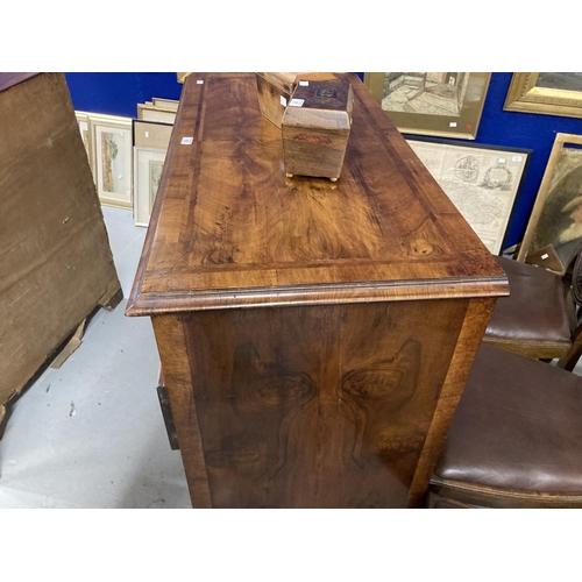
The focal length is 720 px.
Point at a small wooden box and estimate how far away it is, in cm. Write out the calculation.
Location: (317, 128)
Edge pixels: (307, 175), (327, 80)
Span in pixels = √((327 - 307)² + (175 - 80)²) = 97 px
Real span ≈ 18.4 cm
Distance = focal length · real span / span in pixels = 720 · 18.4 / 97 = 136.6 cm
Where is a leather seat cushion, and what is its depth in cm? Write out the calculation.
Location: (530, 306)
Edge pixels: (516, 261), (541, 340)
Span in pixels = √((541 - 516)² + (340 - 261)²) = 83 px
Real span ≈ 22.3 cm
Distance = focal length · real span / span in pixels = 720 · 22.3 / 83 = 193.4 cm
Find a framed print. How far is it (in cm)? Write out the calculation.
Location: (432, 100)
Edge pixels: (370, 92), (482, 107)
Span in pixels = √((482 - 370)² + (107 - 92)²) = 113 px
Real span ≈ 41.3 cm
Distance = focal length · real span / span in pixels = 720 · 41.3 / 113 = 263.2 cm
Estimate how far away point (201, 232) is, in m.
1.278
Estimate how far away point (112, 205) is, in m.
3.278
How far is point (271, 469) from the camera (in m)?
1.465
